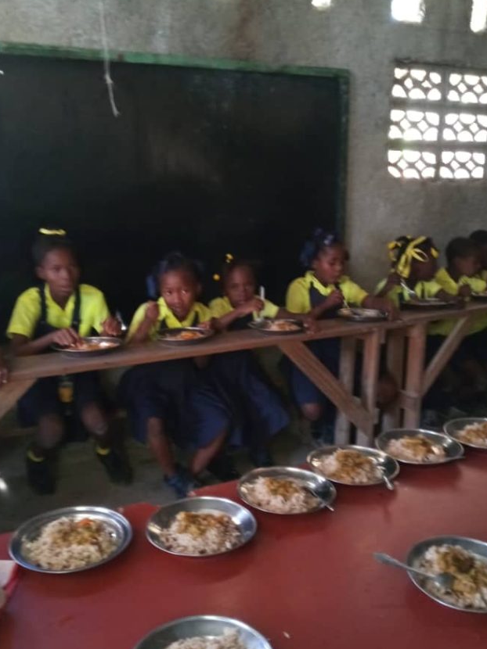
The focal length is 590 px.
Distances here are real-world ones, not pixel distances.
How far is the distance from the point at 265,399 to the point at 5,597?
7.38 feet

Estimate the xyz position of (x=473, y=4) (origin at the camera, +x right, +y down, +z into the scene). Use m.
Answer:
(1.64, -2.29, 4.24)

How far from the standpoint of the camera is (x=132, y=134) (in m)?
3.33

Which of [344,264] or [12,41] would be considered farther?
[344,264]

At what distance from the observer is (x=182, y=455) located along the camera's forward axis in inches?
139

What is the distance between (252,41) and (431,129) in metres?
1.52

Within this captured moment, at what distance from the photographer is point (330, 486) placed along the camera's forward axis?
5.32ft

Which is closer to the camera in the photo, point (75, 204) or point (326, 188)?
point (75, 204)

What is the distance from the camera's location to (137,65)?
3.27 meters

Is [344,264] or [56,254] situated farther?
[344,264]

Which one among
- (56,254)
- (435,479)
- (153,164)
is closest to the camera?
(435,479)

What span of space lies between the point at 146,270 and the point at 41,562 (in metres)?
2.37

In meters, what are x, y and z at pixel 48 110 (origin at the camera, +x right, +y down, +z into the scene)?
(-1.02, -1.12, 3.11)

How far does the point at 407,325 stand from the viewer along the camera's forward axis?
3297mm

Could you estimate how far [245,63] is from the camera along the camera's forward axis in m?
3.54

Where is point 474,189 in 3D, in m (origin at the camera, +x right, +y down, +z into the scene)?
(1.78, -1.04, 4.58)

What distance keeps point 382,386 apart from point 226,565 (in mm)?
2338

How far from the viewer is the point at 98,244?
11.0ft

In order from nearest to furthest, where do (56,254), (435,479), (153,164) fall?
(435,479)
(56,254)
(153,164)

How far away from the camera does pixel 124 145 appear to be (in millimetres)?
3321

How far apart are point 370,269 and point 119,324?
6.81 feet

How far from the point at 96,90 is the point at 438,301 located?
227 centimetres

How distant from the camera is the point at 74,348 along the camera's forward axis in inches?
99.2
